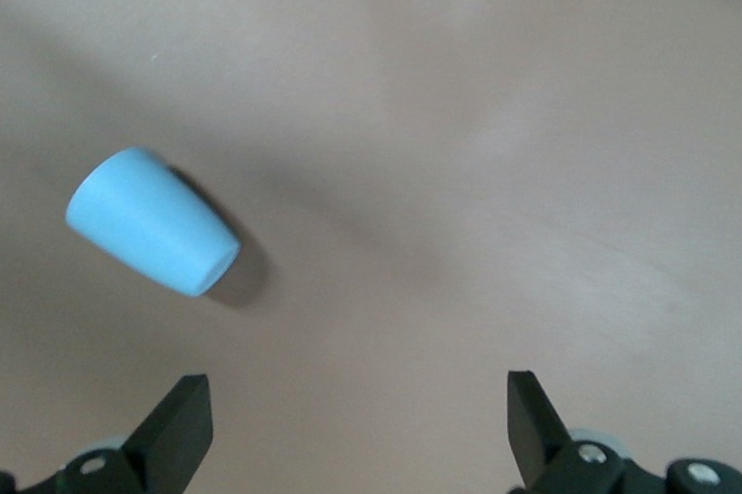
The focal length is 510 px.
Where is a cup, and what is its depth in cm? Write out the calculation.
Location: (153, 222)
Edge pixels: (88, 176), (227, 268)
Size in the image = √((227 - 88)² + (268 - 176)²) = 167 px
Physical size ≈ 11.8 cm
Depth = focal length · physical size / size in the image = 510 · 11.8 / 167 = 36.0 cm
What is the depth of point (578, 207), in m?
0.395
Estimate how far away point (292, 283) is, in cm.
41.7
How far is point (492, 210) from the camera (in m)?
0.401
